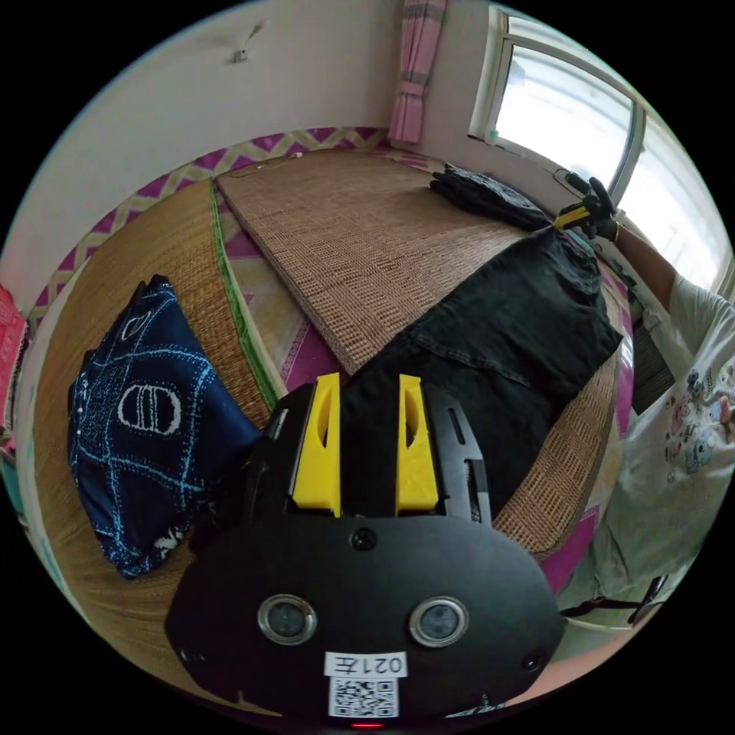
The range from the camera to the point at <295, 352> is 268 mm.
Straight-line distance, the point at <240, 261> to the point at <419, 298>: 355 mm.
The segment joining the point at <522, 367> and the point at <246, 391> has a length of 366 mm.
The z-distance from the camera to the point at <213, 284> is 288 mm.
The point at <213, 284> and the point at <295, 352> sit about 208 mm from each other.
The point at <522, 367> sits 274 mm from the camera.
